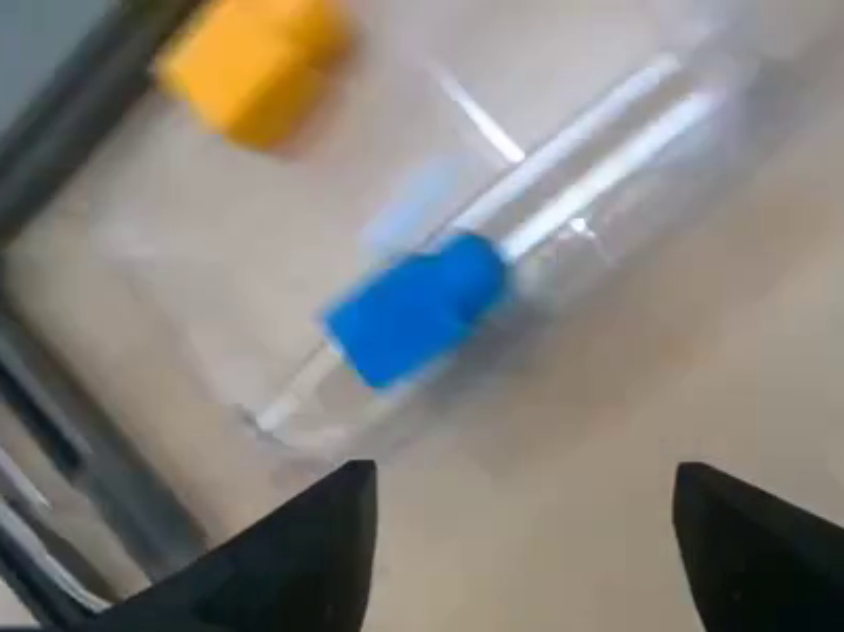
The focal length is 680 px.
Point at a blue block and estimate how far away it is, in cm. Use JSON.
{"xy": [412, 311], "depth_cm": 21.6}
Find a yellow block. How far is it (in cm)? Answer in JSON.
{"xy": [252, 59], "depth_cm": 21.4}
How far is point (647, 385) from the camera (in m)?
0.24
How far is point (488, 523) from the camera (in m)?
0.26
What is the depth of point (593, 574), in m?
0.26
